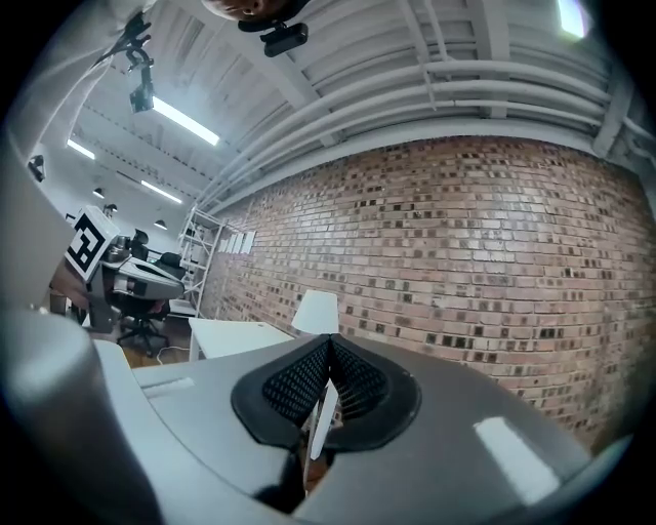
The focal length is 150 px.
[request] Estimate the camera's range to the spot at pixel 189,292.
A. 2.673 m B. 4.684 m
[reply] A.
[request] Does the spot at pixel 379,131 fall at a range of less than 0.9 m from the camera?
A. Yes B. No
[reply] B.
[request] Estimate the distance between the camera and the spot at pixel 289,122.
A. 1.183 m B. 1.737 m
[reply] A.
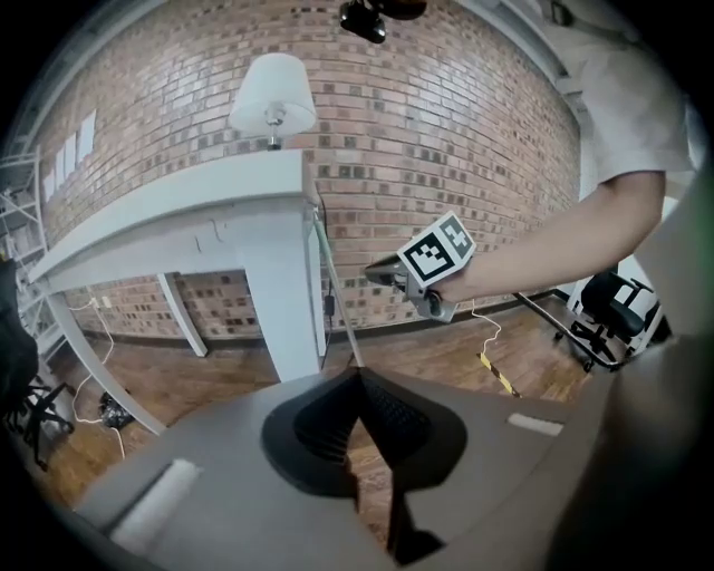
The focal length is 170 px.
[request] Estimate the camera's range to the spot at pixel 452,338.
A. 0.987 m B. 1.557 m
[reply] A.
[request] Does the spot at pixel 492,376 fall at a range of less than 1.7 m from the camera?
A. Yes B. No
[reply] A.
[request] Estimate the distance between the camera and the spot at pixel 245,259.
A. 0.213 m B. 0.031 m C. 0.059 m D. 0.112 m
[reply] D.
